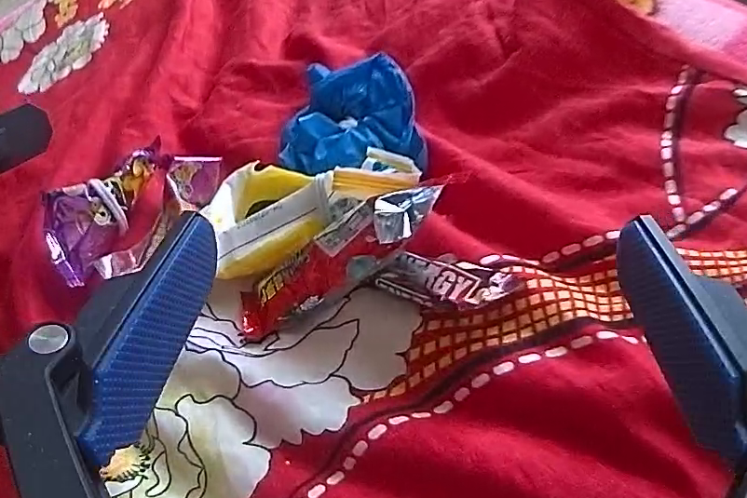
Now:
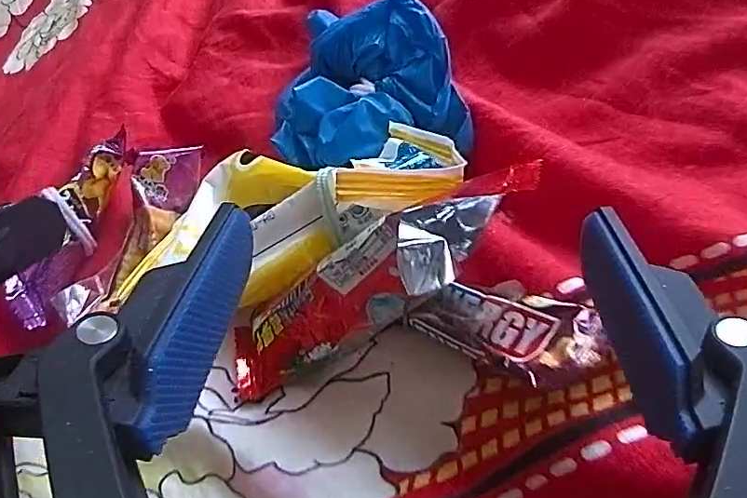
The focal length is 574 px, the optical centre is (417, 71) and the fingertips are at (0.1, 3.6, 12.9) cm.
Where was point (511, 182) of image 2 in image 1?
[450, 180]
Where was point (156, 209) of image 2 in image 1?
[184, 202]
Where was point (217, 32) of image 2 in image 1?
[229, 75]
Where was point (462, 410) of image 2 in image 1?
[411, 343]
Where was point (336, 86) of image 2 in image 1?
[329, 120]
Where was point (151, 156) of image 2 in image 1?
[183, 161]
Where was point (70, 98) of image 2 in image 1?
[96, 116]
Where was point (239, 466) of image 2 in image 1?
[244, 383]
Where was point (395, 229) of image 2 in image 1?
[373, 207]
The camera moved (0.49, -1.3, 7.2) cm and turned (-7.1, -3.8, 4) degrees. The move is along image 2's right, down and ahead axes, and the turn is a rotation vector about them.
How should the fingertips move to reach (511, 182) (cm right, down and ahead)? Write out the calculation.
Same point in image 1: (450, 180)
Lens distortion: small
Without the rotation = (450, 180) rotated by (7.1, 3.8, -4) degrees = (493, 104)
Shift in y = 104 - 182 = -78 px
Pixels from centre = 104 - 71 = 33 px
Depth = (focal length * move down - pixels from centre * move ahead) / shift = (574 * (-1.3) - 33 * 7.2) / (-78) = (-746.2 - 237.6) / (-78) = -983.8 / (-78) = 12.6 cm
Right of the camera = (x - centre x) * depth / focal length = (511 - 417) * 12.6 / 574 = 2.1 cm
Down from the camera = (y - centre y) * depth / focal length = (182 - 71) * 12.6 / 574 = 2.4 cm
Offset = (right, down, depth) - fingertips = (2.1, 2.4, 12.6) - (0.1, 3.6, 12.9) = (2.0, -1.2, -0.3) cm
Between the fingers? maybe
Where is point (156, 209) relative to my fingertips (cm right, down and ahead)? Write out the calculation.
Same point in image 1: (184, 202)
Lens distortion: large, but it mostly cancels out here
Without the rotation = (184, 202) rotated by (7.1, 3.8, -4) degrees = (238, 141)
Shift in x = 238 - 156 = 82 px
Pixels from centre = 238 - 417 = -179 px
Depth = (focal length * move right - pixels from centre * move ahead) / shift = (574 * 0.49 - (-179) * 7.2) / 82 = (281.26 - (-1288.8)) / 82 = 1570.06 / 82 = 19.1 cm
Right of the camera ≈ -9.6 cm
Down from the camera ≈ 5.1 cm
Offset = (right, down, depth) - fingertips = (-9.6, 5.1, 19.1) - (0.1, 3.6, 12.9) = (-9.7, 1.5, 6.2) cm
Between the fingers? no
